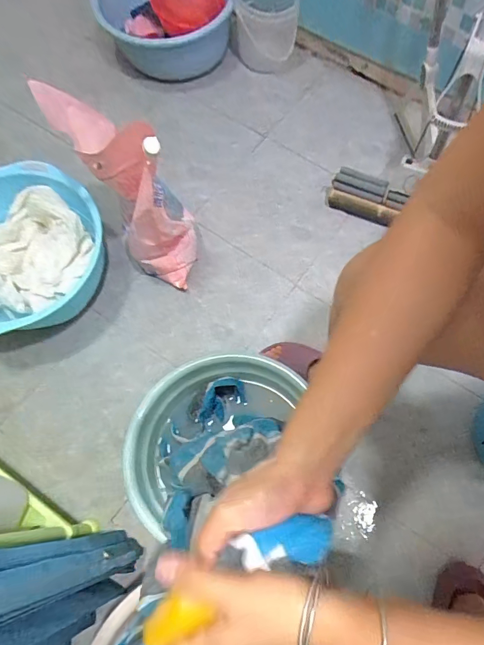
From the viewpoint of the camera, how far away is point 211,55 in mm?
1163

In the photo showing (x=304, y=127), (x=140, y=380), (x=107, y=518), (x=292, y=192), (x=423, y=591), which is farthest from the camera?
(x=304, y=127)

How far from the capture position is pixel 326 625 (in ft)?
0.684

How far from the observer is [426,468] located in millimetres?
676

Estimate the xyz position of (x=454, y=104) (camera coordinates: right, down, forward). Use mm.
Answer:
(382, -375, 706)

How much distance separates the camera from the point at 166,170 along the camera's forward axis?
1.026m

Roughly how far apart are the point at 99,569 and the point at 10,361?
0.509 metres

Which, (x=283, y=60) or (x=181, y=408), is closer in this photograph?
(x=181, y=408)

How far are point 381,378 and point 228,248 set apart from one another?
0.729 m

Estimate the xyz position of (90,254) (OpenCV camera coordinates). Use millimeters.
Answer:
(-297, -122, 887)

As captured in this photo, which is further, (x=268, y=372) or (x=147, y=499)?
(x=268, y=372)

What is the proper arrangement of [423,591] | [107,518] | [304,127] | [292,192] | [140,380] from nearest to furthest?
[423,591], [107,518], [140,380], [292,192], [304,127]

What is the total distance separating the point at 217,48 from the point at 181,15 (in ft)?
0.531

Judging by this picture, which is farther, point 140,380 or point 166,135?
point 166,135

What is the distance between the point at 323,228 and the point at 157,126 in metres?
0.544

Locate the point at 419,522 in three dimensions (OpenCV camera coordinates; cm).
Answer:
(33.7, 38.5, 64.1)

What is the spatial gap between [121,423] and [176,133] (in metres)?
0.740

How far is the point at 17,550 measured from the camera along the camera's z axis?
0.471 m

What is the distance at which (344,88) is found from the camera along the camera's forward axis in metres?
1.139

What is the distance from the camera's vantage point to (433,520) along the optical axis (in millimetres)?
638

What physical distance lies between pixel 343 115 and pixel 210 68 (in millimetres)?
375

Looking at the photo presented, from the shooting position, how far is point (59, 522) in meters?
0.650

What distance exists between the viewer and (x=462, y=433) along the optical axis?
2.230 ft
